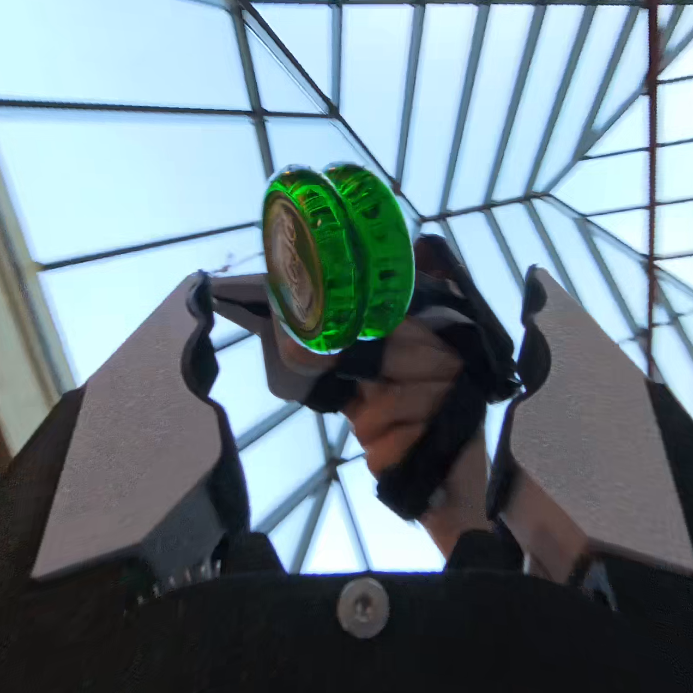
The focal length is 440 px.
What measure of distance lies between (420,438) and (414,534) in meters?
4.93

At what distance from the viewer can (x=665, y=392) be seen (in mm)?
83

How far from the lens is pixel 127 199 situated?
2777mm

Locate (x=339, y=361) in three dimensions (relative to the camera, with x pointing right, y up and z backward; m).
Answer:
(-0.002, -0.006, -0.213)

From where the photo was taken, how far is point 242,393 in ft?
12.19

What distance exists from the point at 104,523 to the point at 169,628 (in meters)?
0.02

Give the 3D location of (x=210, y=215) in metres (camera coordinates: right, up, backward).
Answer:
(-0.988, 0.990, -3.225)

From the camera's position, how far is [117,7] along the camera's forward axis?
8.622ft

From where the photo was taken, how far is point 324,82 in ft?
12.76

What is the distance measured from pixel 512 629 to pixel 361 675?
0.02m

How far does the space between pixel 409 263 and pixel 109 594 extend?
0.10 metres

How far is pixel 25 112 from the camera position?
2.33 meters

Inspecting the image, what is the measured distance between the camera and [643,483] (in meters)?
0.07

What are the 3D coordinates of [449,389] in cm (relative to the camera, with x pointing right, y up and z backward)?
(5.1, -1.9, -21.4)

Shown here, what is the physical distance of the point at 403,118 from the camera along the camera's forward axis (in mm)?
4474

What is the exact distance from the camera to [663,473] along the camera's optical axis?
69mm

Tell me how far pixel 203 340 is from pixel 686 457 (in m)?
0.10
